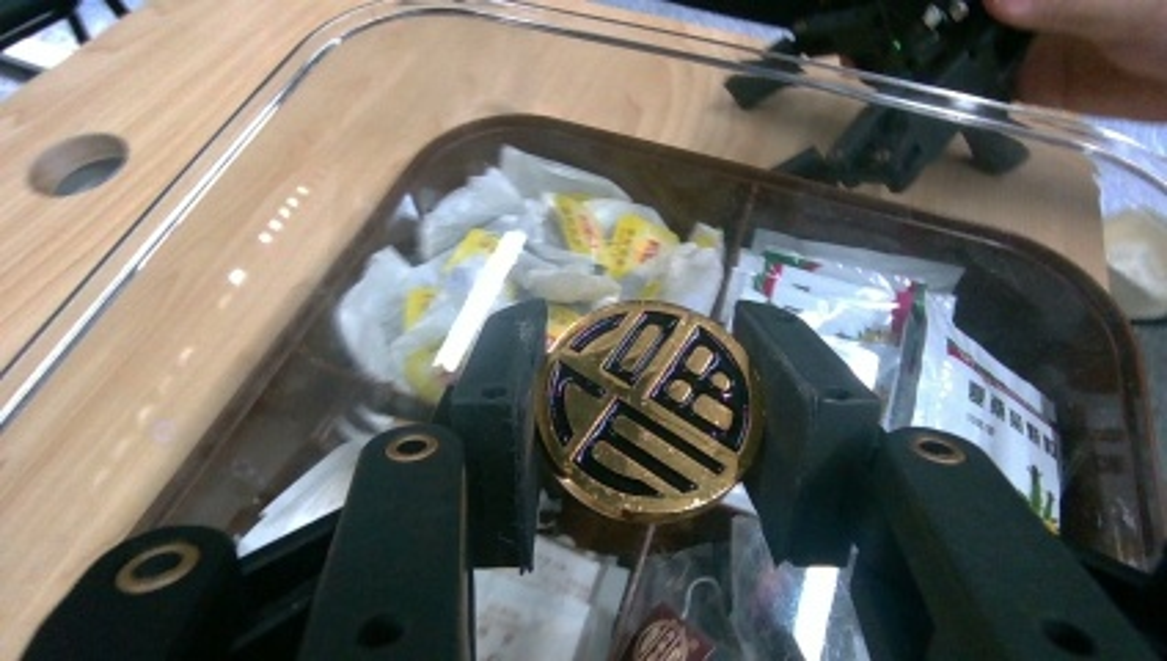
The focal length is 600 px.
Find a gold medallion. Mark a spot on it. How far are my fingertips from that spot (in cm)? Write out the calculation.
Where the fingertips would meet: pixel (634, 370), depth ≈ 11.4 cm
Gold medallion: pixel (667, 431), depth ≈ 9.1 cm
Ahead = object depth − fingertip depth = 9.1 − 11.4 = -2.3 cm
Right of the fingertips ≈ 0.3 cm
Down from the fingertips ≈ 0.8 cm
Distance = √(ahead² + right² + down²) = √((-2.3)² + 0.3² + 0.8²) = 2.5 cm
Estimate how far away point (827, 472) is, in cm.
7.7
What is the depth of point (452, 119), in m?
0.339
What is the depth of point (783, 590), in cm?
15.8
